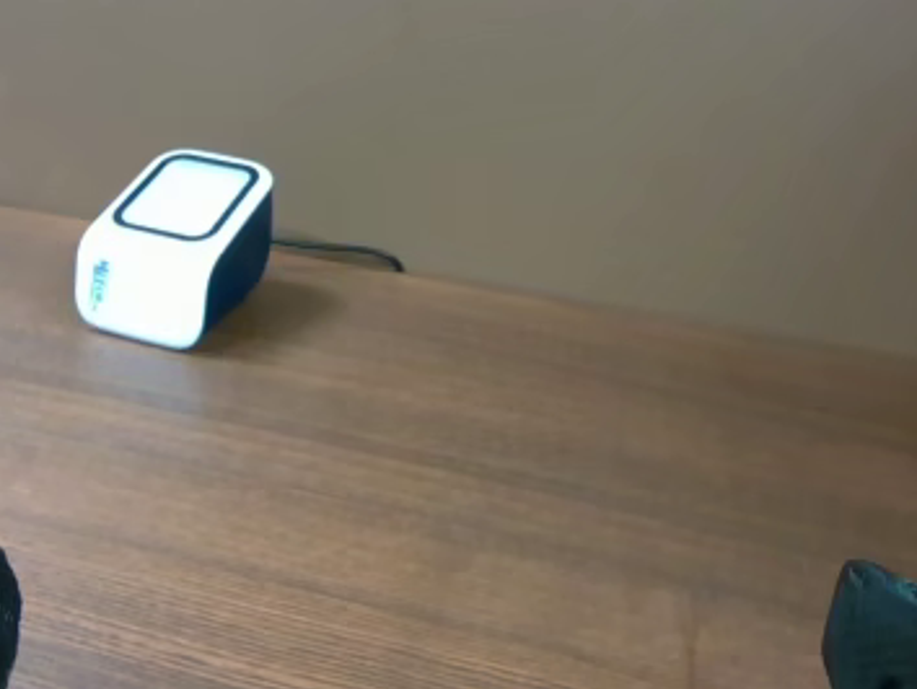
(1) How wide does the white barcode scanner measure? Use a full sentence.
Solution: From the image, the width of the white barcode scanner is estimated at 10.9 cm.
